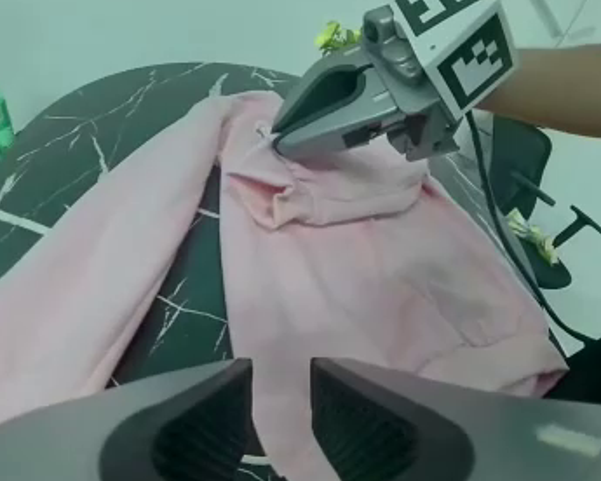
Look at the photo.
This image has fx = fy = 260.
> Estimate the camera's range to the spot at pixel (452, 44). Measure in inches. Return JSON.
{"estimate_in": 4.7}
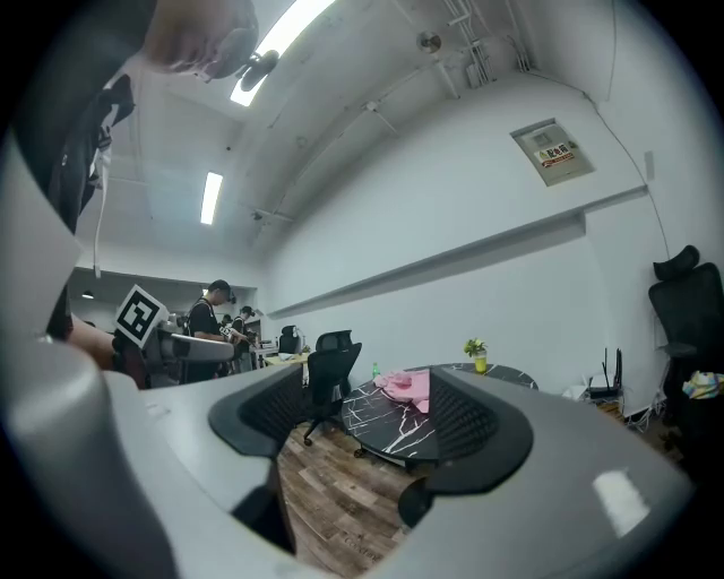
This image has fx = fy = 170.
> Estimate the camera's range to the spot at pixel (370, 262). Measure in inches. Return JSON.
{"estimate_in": 64.9}
